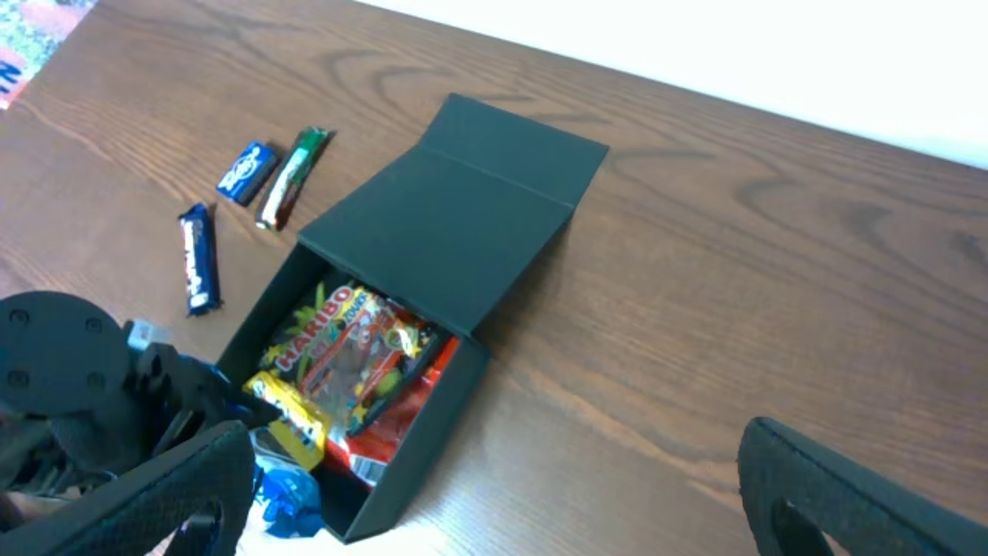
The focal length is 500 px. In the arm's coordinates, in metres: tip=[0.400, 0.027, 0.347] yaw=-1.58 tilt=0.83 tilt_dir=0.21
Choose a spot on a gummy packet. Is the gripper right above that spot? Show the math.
Gummy packet: at (341, 348)
Spot straight below the gripper: (590, 470)
Gap right in the image ~ -0.209 m
Gap up in the image ~ 0.100 m
Image right, in the arm's axes = (cos(yaw), sin(yaw)) = (cos(-1.58), sin(-1.58)) = (-0.009, -1.000)
Image up, in the arm's axes = (-sin(yaw), cos(yaw)) = (1.000, -0.009)
Move = gap right * image right + gap up * image up = -0.209 * (-0.009, -1.000) + 0.100 * (1.000, -0.009) = (0.102, 0.208) m
Target = tip + move = (0.400, 0.027) + (0.102, 0.208) = (0.502, 0.235) m
Distance to move = sqrt(0.102**2 + 0.208**2) = 0.232 m
Lined up (within 0.02 m)? 0.232 >= 0.02, so no
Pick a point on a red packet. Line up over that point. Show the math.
Red packet: at (414, 405)
Spot straight below the gripper: (590, 470)
Gap right in the image ~ -0.138 m
Gap up in the image ~ 0.050 m
Image right, in the arm's axes = (cos(yaw), sin(yaw)) = (cos(-1.58), sin(-1.58)) = (-0.009, -1.000)
Image up, in the arm's axes = (-sin(yaw), cos(yaw)) = (1.000, -0.009)
Move = gap right * image right + gap up * image up = -0.138 * (-0.009, -1.000) + 0.050 * (1.000, -0.009) = (0.051, 0.138) m
Target = tip + move = (0.400, 0.027) + (0.051, 0.138) = (0.451, 0.165) m
Distance to move = sqrt(0.051**2 + 0.138**2) = 0.147 m
Lined up before moving (within 0.02 m)? 0.147 >= 0.02, so no
